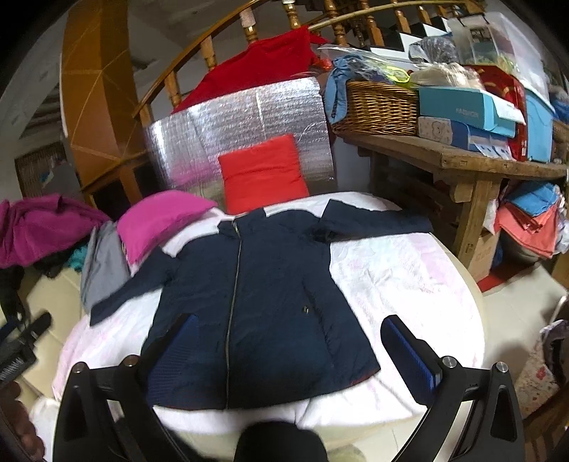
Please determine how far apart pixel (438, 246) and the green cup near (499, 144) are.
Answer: Green cup not visible.
Is pixel (244, 264) less than 450 millimeters from the camera? Answer yes or no.
Answer: No.
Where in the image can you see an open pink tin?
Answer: Not in the image.
Point to a rough wooden bench.
Answer: (458, 156)
does the camera sit more than 610 millimeters from pixel (389, 401)
Answer yes or no.
Answer: No.
How far away does the woven wicker basket sit from the point where this was shot?
Answer: 640 millimeters.
